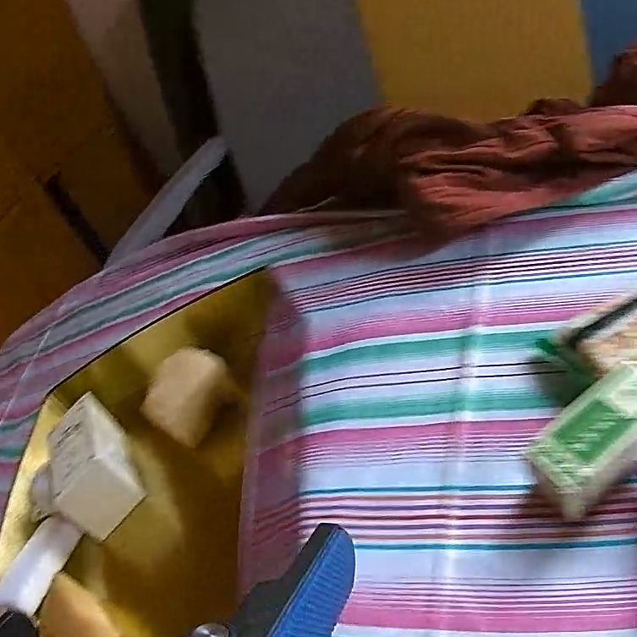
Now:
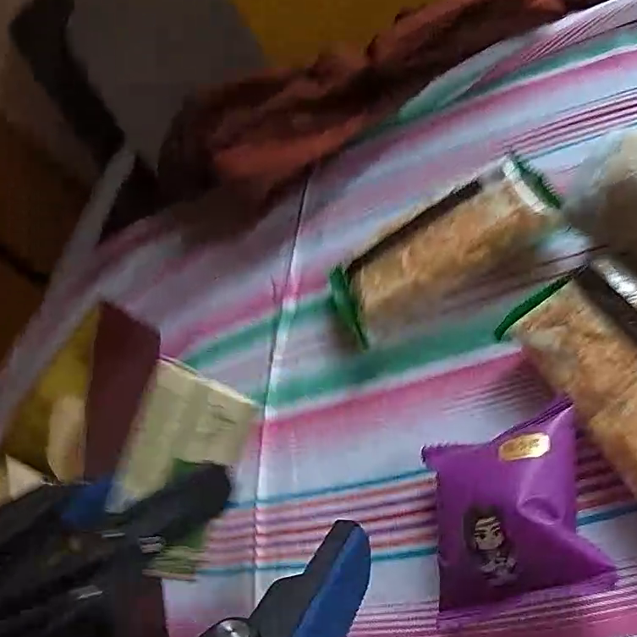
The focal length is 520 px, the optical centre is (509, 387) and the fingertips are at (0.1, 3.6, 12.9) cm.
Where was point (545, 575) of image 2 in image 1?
out of view
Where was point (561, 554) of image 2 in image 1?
out of view
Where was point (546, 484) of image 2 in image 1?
out of view
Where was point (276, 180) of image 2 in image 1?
[471, 220]
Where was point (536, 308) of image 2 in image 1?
out of view
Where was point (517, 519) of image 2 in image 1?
out of view
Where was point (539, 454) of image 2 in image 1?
out of view
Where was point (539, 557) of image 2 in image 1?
out of view
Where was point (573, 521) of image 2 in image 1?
out of view
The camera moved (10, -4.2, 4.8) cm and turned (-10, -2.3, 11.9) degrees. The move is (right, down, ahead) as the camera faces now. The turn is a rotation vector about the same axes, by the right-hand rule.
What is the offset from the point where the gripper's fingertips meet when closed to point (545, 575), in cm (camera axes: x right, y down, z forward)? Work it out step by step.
In image 1: out of view, so can't triangulate
Depth: about 13.9 cm
Right of the camera: about 1.0 cm
Down from the camera: about 5.3 cm
From the fingertips = (right, down, depth) - fingertips = (1.0, 5.3, 13.9) - (0.1, 3.6, 12.9) = (0.9, 1.7, 1.0) cm
Between the fingers? no
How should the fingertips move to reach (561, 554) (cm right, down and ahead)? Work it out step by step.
In image 1: out of view, so can't triangulate
Depth: about 13.8 cm
Right of the camera: about 1.4 cm
Down from the camera: about 4.6 cm
From the fingertips = (right, down, depth) - fingertips = (1.4, 4.6, 13.8) - (0.1, 3.6, 12.9) = (1.3, 1.0, 0.9) cm
Between the fingers? maybe
